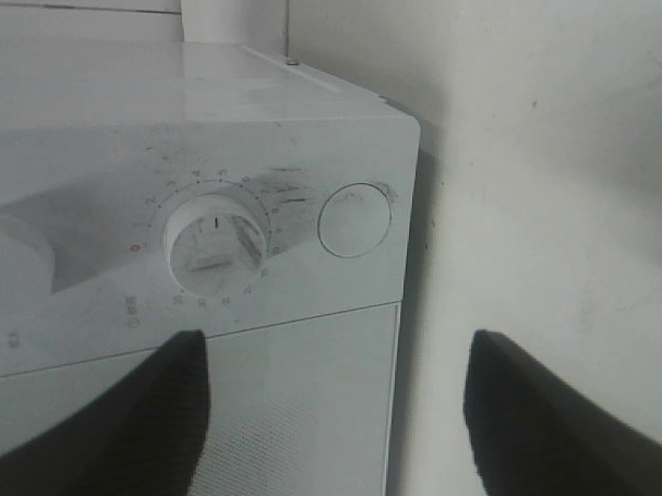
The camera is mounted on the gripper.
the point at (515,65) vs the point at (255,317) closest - the point at (515,65)
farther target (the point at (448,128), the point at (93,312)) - the point at (448,128)
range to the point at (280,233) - 23.0 centimeters
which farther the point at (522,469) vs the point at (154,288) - the point at (154,288)
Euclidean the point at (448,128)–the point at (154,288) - 14.6 centimeters
